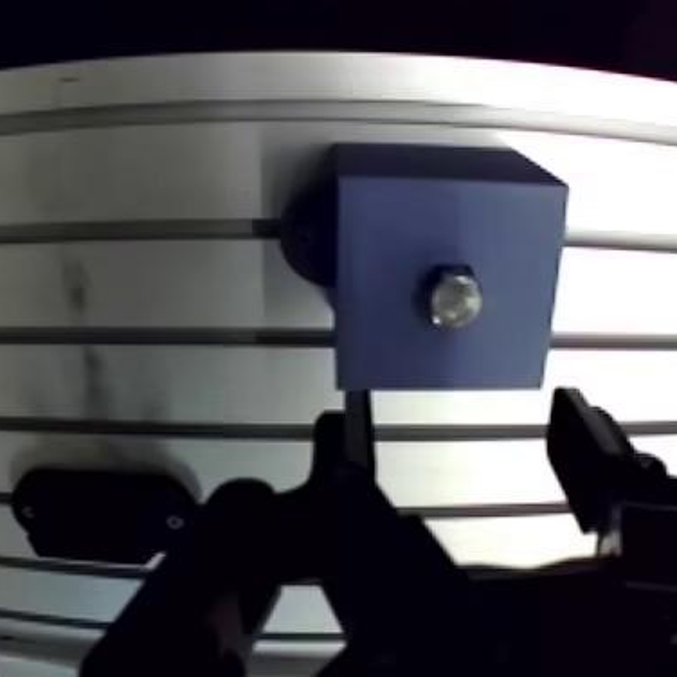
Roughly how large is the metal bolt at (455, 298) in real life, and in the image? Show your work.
Real size ≈ 2.0 cm
Endpoints: (455, 267), (455, 328)
Size in pixels = 328 − 267 = 61 px
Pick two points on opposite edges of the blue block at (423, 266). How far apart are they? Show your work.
Real size ≈ 7.3 cm
Endpoints: (338, 267), (558, 265)
Size in pixels = √((558 − 338)² + (267 − 265)²) = 220 px
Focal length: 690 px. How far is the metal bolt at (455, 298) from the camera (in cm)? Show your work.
Depth = focal length × real size / size in pixels = 690 × 2.0 / 61 = 22.6 cm
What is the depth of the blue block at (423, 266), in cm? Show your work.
Depth = focal length × real size / size in pixels = 690 × 7.3 / 220 = 22.9 cm
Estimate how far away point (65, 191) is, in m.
0.276
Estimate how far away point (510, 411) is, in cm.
32.6
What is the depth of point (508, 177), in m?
0.218
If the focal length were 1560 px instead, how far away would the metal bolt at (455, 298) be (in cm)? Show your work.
Depth = focal length × real size / size in pixels = 1560 × 2.0 / 61 = 51.1 cm
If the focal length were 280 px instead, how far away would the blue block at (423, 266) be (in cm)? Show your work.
Depth = focal length × real size / size in pixels = 280 × 7.3 / 220 = 9.3 cm
